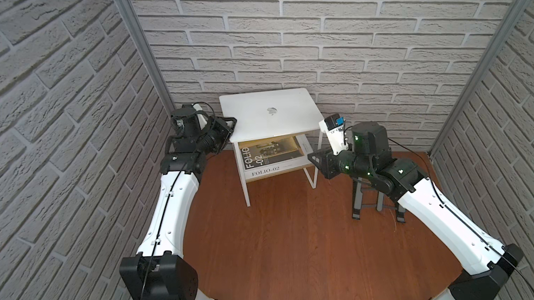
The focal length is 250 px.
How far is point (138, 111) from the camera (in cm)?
87.1
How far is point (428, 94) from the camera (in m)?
1.034
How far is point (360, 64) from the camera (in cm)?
93.2
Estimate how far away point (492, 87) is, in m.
0.892
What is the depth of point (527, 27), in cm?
76.1
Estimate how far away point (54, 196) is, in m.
0.567
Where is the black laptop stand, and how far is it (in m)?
(358, 187), 1.021 m
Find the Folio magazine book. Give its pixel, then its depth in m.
(278, 156), 0.939 m
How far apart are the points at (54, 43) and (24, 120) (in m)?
0.192
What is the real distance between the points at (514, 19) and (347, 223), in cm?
84.5
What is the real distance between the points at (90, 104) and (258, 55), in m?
0.528
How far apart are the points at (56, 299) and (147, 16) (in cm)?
82.8
